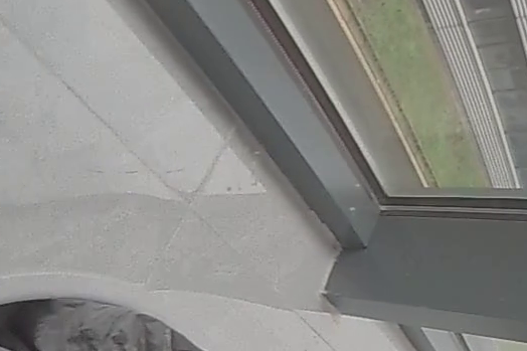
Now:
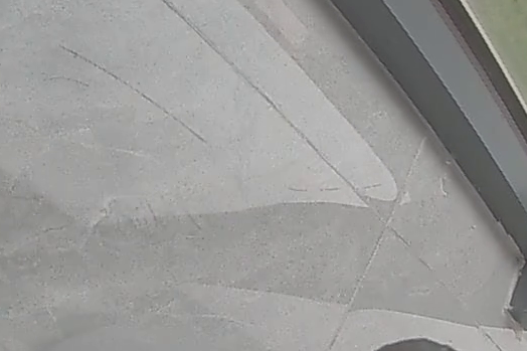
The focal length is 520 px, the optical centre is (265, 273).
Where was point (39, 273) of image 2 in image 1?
out of view
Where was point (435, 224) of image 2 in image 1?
[242, 210]
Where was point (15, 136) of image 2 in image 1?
out of view
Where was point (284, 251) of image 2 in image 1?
[79, 228]
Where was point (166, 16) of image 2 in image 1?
out of view
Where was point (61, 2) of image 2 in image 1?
out of view
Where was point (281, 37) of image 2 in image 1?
[86, 29]
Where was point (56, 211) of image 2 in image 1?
out of view
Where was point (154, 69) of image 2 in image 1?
out of view
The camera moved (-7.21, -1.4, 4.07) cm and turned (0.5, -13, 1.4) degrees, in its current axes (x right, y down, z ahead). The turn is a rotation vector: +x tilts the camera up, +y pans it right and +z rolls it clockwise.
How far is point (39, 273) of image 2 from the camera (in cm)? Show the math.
Same point in image 1: out of view, so can't triangulate
Depth ≈ 29.8 cm
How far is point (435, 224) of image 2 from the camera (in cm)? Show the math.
Same point in image 1: (242, 210)
Lens distortion: too large to triangulate
Depth ≈ 51.5 cm
